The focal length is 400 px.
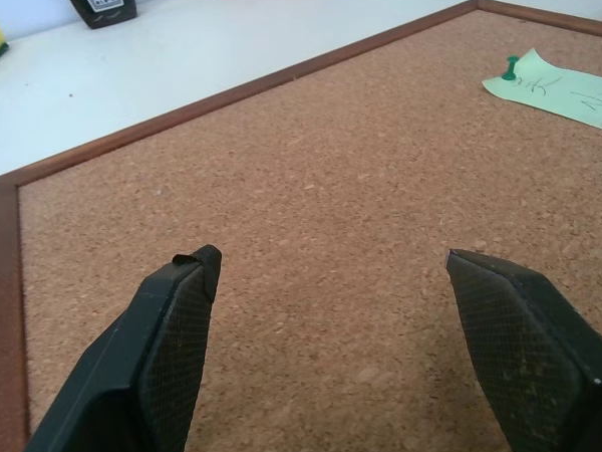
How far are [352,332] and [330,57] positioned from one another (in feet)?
0.749

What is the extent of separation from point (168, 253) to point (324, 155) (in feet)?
0.299

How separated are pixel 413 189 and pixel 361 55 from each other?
0.161 meters

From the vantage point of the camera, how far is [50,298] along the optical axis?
160 mm

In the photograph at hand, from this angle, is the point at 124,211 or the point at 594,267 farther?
the point at 124,211

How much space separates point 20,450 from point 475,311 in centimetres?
13.6

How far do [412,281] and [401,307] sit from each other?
0.012 metres

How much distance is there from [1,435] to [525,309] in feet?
0.495

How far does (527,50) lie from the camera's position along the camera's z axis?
25.9cm

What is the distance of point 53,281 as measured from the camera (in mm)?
167

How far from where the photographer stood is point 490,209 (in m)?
0.159

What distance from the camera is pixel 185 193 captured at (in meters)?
0.198

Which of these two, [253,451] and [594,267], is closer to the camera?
[253,451]

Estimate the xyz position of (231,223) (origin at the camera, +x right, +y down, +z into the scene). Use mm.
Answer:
(-31, -1, 176)

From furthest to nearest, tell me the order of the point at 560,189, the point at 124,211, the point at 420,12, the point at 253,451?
the point at 420,12, the point at 124,211, the point at 560,189, the point at 253,451

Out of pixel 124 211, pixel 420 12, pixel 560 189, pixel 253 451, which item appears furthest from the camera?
pixel 420 12

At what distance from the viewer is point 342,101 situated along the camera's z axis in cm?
24.3

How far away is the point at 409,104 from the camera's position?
0.751 ft

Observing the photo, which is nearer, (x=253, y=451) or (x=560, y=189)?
(x=253, y=451)

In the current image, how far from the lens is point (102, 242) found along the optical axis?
0.591 feet

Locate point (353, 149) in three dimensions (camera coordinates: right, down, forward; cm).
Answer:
(2.7, -4.0, 20.4)

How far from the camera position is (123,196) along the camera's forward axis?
0.671 ft

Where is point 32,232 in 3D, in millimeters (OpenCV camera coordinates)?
(-134, 3, 194)
